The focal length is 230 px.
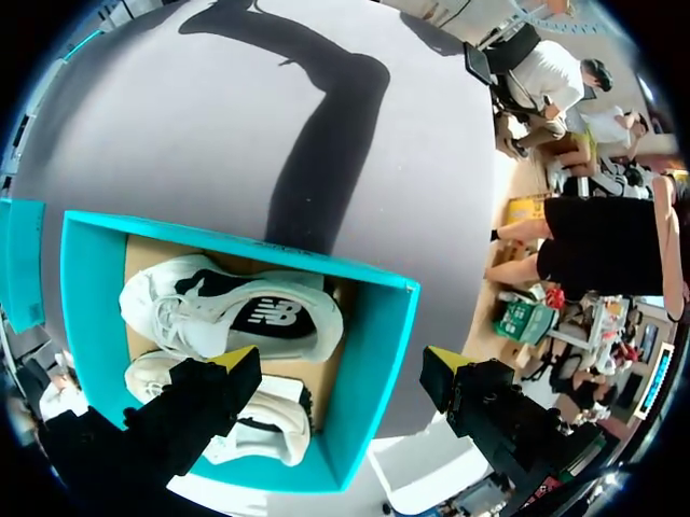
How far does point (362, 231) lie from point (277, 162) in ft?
0.485

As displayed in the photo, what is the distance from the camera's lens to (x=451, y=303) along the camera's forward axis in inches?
13.72

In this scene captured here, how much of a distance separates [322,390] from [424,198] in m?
0.328

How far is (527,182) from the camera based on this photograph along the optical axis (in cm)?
137.1

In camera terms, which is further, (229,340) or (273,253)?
(229,340)

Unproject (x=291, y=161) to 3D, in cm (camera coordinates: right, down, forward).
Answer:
(-6.8, -13.6, 27.5)

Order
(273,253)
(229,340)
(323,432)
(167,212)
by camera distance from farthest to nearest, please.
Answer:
(323,432), (167,212), (229,340), (273,253)

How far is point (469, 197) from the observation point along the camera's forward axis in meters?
0.340

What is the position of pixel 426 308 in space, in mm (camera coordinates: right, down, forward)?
(131, 70, 338)

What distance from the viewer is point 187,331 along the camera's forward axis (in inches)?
6.38

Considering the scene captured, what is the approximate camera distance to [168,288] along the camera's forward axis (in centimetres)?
19.1

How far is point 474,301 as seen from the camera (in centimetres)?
36.1

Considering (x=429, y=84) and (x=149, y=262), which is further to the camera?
(x=429, y=84)

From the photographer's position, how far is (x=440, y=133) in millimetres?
318

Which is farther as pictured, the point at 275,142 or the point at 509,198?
the point at 509,198

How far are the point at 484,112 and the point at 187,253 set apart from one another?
0.604 m

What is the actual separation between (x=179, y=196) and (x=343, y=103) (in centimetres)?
27.1

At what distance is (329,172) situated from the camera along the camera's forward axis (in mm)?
287

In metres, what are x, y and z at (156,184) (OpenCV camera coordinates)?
(-0.269, -0.115, 0.233)

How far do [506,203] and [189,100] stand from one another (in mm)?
1805

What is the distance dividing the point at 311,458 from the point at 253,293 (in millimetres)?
273

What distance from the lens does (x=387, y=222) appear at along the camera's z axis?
1.018 feet

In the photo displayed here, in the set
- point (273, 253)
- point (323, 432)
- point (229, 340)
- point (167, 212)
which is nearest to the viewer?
point (273, 253)
